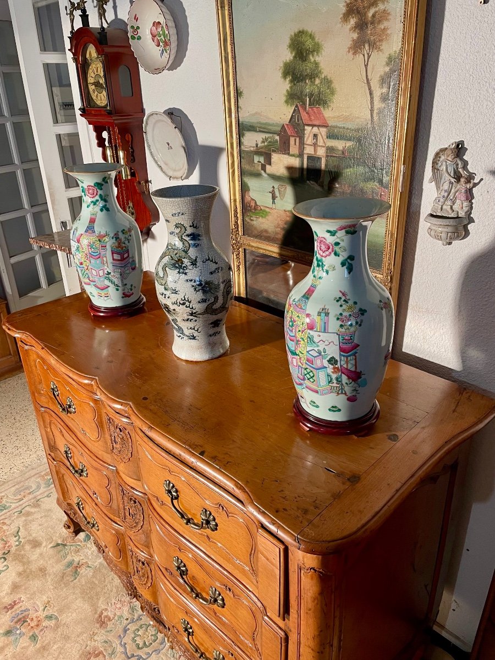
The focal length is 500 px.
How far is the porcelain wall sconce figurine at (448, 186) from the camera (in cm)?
111.6
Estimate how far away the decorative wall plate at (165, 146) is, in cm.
182.4
